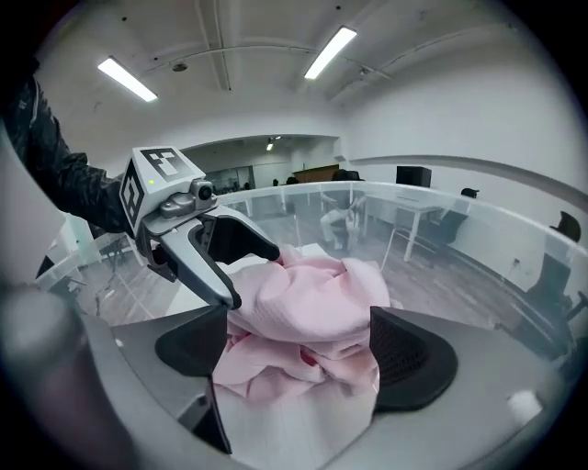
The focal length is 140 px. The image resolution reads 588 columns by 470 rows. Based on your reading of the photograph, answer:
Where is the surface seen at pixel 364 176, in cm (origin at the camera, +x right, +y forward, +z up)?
(172.1, 307.3, 153.6)

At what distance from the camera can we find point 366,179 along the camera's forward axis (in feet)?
10.00

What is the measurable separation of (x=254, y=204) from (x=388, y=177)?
3.23 meters

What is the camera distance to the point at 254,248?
0.611 feet

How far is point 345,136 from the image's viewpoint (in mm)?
3072

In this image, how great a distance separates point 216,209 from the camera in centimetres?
16.7

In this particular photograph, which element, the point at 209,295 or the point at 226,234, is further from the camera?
the point at 226,234

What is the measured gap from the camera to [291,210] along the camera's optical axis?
245 mm

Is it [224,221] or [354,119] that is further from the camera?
[354,119]

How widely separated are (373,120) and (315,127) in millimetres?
1354

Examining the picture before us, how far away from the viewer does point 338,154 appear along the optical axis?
341.4 cm

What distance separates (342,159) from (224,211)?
4.25 m

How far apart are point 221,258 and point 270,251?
77 mm

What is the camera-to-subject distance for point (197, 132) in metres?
2.15

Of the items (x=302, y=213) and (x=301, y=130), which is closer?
(x=302, y=213)

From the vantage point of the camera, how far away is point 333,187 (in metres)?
0.24

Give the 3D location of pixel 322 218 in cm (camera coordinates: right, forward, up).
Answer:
(5.1, 25.8, 3.7)

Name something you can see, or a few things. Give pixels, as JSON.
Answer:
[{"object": "bunched pink garment", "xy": [312, 302]}]
